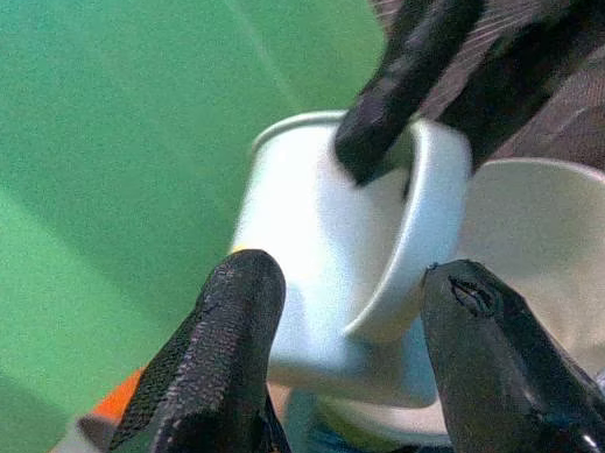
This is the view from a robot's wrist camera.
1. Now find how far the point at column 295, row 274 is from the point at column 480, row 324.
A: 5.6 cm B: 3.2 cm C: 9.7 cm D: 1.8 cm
A: 5.6 cm
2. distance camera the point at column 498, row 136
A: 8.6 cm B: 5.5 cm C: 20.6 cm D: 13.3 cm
D: 13.3 cm
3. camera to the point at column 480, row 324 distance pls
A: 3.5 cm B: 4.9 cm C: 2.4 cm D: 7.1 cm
D: 7.1 cm
